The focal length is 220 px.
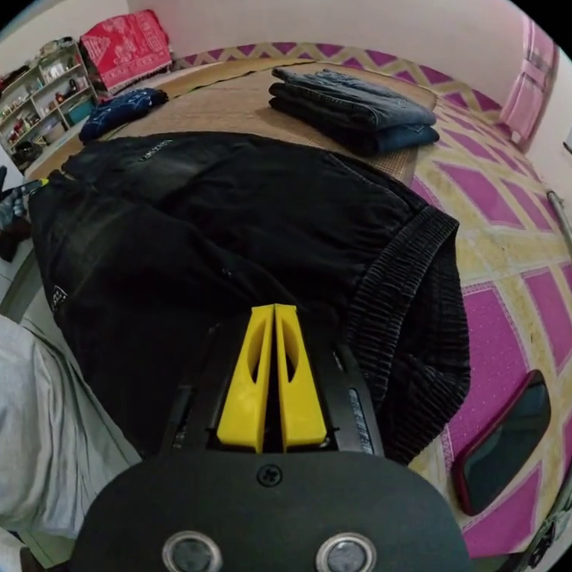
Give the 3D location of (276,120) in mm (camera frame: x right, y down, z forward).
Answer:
(-18, -400, 442)

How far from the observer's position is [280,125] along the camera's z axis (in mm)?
423

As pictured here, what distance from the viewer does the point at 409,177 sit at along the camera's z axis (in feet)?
1.087

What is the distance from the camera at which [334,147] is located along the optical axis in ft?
1.209

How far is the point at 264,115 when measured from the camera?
463 millimetres

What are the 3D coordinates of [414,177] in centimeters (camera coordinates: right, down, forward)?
(23.6, -20.4, 33.5)

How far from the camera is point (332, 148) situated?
36.7cm

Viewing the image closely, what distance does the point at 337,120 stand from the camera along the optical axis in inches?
13.75

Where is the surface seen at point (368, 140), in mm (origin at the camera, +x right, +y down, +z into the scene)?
(148, -260, 325)

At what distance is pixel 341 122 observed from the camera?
0.344 m

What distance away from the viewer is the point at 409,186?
31.7cm

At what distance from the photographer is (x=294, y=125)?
0.425 metres
